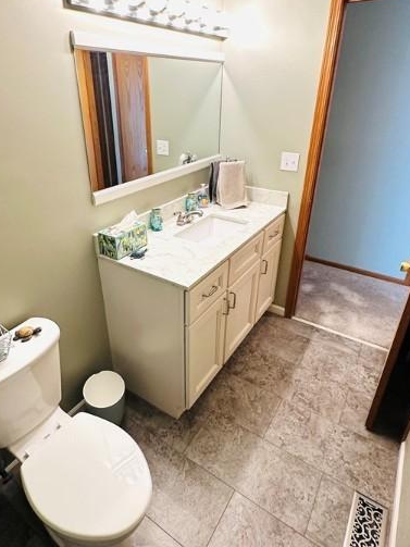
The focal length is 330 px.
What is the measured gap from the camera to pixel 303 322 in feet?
8.42

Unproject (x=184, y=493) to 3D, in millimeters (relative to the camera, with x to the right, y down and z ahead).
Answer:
(-99, 947, 1510)

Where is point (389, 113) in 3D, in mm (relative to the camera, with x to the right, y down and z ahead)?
(1438, -1270, 2619)

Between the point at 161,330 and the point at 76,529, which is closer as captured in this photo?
the point at 76,529

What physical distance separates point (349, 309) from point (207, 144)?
1.70 m

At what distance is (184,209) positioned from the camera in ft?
6.96

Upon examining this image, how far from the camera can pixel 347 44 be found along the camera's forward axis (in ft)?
8.40

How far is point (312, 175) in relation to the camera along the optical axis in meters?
2.09

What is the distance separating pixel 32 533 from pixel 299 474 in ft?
3.79

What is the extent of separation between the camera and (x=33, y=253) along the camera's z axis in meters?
1.31

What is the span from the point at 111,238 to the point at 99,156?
1.27 feet

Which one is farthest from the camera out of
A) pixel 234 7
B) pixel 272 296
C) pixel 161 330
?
pixel 272 296

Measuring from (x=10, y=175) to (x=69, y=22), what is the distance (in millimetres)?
640

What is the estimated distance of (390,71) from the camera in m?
2.50

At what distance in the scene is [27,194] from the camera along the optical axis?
1.22 m

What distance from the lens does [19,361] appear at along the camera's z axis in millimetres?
1146

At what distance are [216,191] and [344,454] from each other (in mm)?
1630

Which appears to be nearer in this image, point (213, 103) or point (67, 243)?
point (67, 243)

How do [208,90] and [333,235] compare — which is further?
[333,235]

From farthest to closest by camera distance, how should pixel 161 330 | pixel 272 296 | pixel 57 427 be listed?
pixel 272 296 → pixel 161 330 → pixel 57 427

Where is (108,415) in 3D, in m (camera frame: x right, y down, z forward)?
(-0.47, 0.67, 1.61)

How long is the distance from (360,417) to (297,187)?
4.52 feet

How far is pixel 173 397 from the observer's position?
171cm
